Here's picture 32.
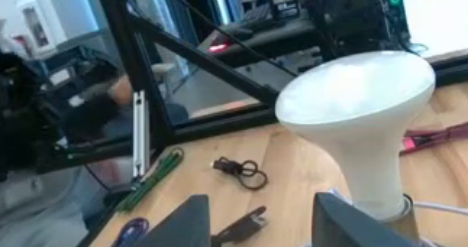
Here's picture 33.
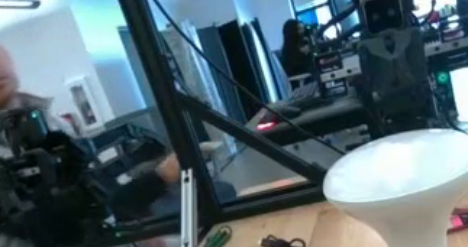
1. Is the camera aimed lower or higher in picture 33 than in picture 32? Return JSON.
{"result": "higher"}
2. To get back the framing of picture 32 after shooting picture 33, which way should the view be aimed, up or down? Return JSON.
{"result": "down"}
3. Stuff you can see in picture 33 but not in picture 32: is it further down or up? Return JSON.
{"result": "up"}
